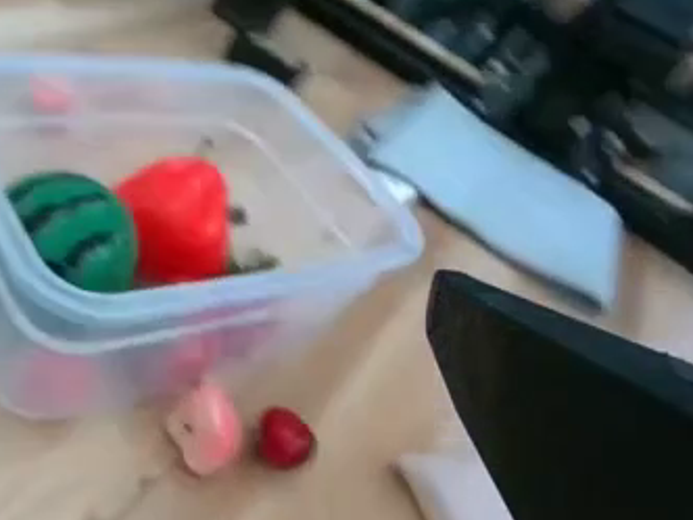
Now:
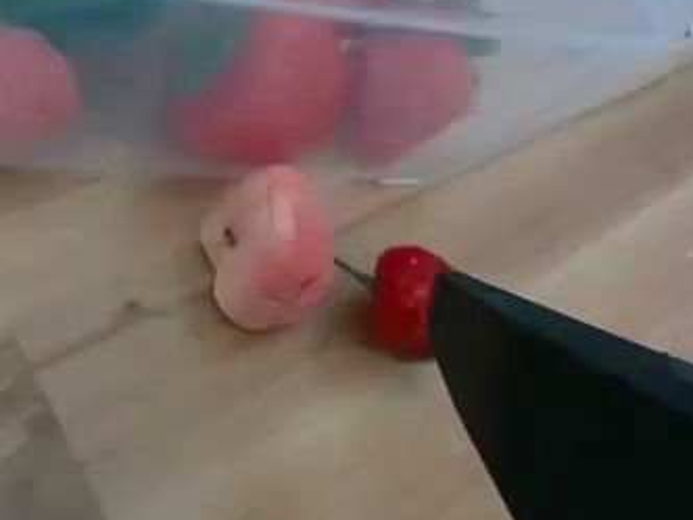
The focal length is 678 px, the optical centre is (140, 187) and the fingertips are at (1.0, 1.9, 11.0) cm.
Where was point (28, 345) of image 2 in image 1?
[102, 518]
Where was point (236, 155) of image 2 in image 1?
[177, 378]
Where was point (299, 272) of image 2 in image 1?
[228, 440]
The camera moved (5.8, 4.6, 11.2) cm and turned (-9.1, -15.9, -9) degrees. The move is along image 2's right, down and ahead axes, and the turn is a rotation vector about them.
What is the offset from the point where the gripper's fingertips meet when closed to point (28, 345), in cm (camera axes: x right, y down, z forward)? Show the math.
Same point in image 1: (102, 518)
Lens distortion: small
With the camera's turn undone = (102, 518) rotated by (9.1, 15.9, 9) degrees = (247, 402)
Parallax in x = 247 - 28 = 219 px
Pixels from centre = 247 - 140 = 107 px
Depth = (focal length * move right - pixels from centre * move ahead) / parallax = (678 * 5.8 - 107 * 11.2) / 219 = (3932.4 - 1198.4) / 219 = 2734 / 219 = 12.5 cm
Right of the camera = (x - centre x) * depth / focal length = (28 - 140) * 12.5 / 678 = -2.1 cm
Down from the camera = (y - centre y) * depth / focal length = (345 - 187) * 12.5 / 678 = 2.9 cm
Offset = (right, down, depth) - fingertips = (-2.1, 2.9, 12.5) - (1.0, 1.9, 11.0) = (-3.1, 1.0, 1.5) cm
Is that point where the fingertips would close? maybe
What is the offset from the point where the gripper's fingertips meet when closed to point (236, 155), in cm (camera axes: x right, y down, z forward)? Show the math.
Same point in image 1: (177, 378)
Lens distortion: small
With the camera's turn undone = (177, 378) rotated by (9.1, 15.9, 9) degrees = (346, 291)
Parallax in y = 291 - 155 = 136 px
Pixels from centre = 291 - 187 = 104 px
Depth = (focal length * move down - pixels from centre * move ahead) / parallax = (678 * 4.6 - 104 * 11.2) / 136 = (3118.8 - 1164.8) / 136 = 1954 / 136 = 14.4 cm
Right of the camera = (x - centre x) * depth / focal length = (236 - 140) * 14.4 / 678 = 2.0 cm
Down from the camera = (y - centre y) * depth / focal length = (155 - 187) * 14.4 / 678 = -0.7 cm
Offset = (right, down, depth) - fingertips = (2.0, -0.7, 14.4) - (1.0, 1.9, 11.0) = (1.0, -2.6, 3.4) cm
Is that point where the fingertips would close? no
